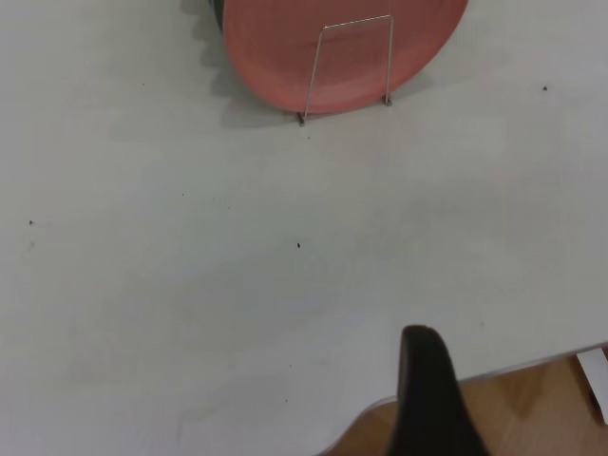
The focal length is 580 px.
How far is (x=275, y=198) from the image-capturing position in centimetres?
49.4

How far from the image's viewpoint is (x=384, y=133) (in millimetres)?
527

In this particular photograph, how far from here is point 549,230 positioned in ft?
1.589

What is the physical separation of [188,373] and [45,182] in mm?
211

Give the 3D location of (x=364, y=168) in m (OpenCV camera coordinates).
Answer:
(0.047, -0.058, 0.509)

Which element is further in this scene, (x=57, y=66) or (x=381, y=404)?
(x=57, y=66)

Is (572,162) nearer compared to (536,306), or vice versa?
(536,306)

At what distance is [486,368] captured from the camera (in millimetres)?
430

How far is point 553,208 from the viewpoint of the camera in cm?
49.4

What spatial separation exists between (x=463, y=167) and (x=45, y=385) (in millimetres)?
374

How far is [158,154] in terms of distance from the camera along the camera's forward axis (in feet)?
1.678

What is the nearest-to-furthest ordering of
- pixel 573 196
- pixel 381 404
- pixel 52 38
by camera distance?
pixel 381 404 → pixel 573 196 → pixel 52 38

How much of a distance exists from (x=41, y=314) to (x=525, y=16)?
1.741 ft

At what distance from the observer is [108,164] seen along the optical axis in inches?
19.89

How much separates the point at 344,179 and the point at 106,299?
217 millimetres

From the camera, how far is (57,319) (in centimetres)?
44.1

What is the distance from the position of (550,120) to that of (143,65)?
1.255 feet

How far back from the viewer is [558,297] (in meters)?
0.457

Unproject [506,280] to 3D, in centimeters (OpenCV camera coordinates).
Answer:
(15.5, 3.6, 46.3)

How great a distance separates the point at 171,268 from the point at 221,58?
0.223 metres

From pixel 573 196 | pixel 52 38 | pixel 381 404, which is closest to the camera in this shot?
pixel 381 404

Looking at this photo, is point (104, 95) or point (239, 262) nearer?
point (239, 262)

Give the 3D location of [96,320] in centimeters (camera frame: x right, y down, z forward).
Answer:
(-16.1, 6.5, 44.1)
